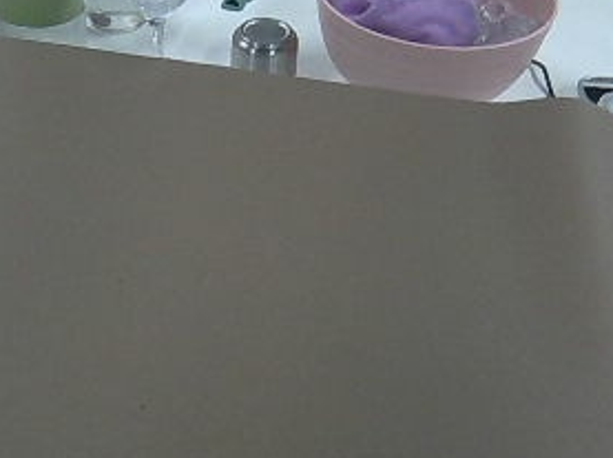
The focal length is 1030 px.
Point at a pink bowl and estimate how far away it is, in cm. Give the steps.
Position in the image: (377, 60)
Endpoints: (318, 1), (546, 30)
Size in the image = √((546 - 318)² + (30 - 1)²) = 230 px
Real size ≈ 18.6 cm
Distance from the camera = focal length × real size / size in the image = 1030 × 18.6 / 230 = 83.3 cm
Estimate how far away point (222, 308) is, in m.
0.548
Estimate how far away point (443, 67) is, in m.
0.769
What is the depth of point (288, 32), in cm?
86.8
